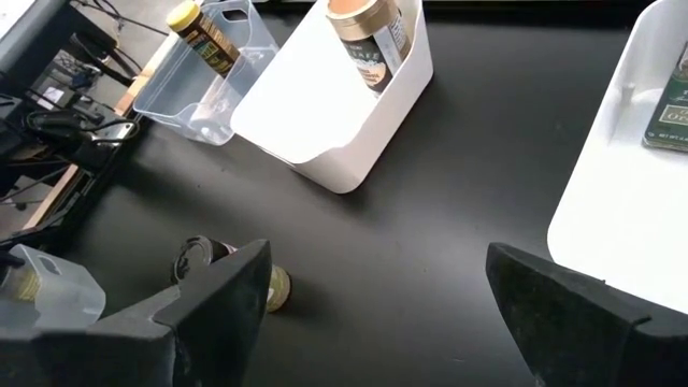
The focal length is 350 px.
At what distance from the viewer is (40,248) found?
0.571 metres

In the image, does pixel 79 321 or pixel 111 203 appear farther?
pixel 111 203

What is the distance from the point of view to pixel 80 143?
1.852 ft

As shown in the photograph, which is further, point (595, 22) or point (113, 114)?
point (113, 114)

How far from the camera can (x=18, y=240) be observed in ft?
1.778

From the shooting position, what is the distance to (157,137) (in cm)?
60.7

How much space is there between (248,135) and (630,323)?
33.4 centimetres

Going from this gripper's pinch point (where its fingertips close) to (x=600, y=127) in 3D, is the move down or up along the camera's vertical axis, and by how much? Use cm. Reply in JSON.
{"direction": "up", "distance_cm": 6.2}

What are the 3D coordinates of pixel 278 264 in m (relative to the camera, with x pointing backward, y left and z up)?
(-0.367, 0.075, -0.073)

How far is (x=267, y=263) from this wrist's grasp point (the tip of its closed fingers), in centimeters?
3.6

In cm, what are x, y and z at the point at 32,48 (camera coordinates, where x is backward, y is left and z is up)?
(-75.6, 69.4, 32.0)

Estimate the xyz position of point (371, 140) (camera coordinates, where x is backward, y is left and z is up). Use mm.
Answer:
(-337, -20, 53)

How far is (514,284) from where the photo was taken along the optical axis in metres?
0.093

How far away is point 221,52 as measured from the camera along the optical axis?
516 millimetres

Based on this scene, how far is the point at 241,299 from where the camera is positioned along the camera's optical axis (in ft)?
0.278

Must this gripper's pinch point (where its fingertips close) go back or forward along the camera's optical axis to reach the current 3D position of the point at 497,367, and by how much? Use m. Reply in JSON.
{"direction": "forward", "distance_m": 0.132}

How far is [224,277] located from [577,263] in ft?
0.828

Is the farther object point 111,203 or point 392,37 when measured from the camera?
point 111,203

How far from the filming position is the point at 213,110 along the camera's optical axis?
1.526 ft

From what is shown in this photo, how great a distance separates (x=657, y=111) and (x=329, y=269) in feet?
0.904

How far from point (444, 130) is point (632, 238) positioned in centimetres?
17.4

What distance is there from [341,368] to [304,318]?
0.058m

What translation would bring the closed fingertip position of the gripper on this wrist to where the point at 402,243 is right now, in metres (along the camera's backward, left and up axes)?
(-0.204, -0.036, -0.024)

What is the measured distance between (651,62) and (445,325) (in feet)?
0.783

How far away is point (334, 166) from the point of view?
12.48 inches

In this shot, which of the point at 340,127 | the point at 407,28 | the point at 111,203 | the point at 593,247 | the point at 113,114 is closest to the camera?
the point at 593,247

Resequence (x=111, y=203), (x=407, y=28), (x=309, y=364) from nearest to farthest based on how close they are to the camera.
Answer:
(x=309, y=364) → (x=407, y=28) → (x=111, y=203)
